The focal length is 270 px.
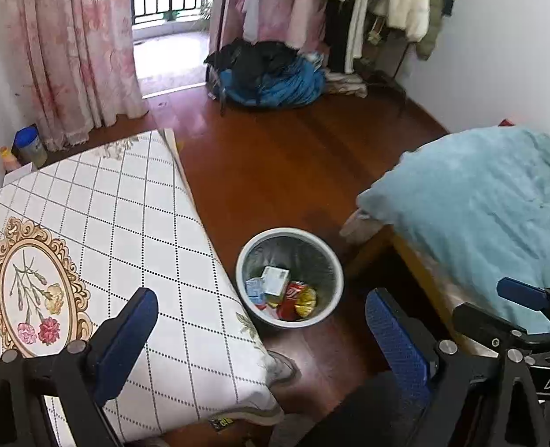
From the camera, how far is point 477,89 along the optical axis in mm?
1274

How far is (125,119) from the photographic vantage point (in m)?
1.199

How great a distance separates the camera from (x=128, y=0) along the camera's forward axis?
0.758 m

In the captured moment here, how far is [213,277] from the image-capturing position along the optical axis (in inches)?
15.41

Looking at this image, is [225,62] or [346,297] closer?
[346,297]

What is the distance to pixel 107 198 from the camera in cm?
43.1

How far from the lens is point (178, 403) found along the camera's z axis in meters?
0.281

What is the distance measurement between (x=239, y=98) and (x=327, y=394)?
1.326m

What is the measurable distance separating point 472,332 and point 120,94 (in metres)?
1.499

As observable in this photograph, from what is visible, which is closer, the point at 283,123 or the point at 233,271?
the point at 233,271

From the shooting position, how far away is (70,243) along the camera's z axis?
36.7cm

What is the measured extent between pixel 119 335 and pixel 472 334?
17.6 cm

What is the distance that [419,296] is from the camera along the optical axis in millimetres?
920

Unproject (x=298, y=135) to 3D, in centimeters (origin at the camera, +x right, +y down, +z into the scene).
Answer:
(12.0, -43.9, 131.2)

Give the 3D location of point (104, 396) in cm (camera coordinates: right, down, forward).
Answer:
(-5.3, 5.6, 6.0)

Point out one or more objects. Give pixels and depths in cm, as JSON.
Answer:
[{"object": "wooden floor", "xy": [293, 161], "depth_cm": 119.9}, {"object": "bin", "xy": [289, 277], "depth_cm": 76.8}, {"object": "cloth-covered worktop", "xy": [103, 249], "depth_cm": 37.7}, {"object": "red can", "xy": [287, 302], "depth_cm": 70.8}]

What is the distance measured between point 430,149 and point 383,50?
1.776m

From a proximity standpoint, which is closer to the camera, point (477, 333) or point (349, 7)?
point (477, 333)
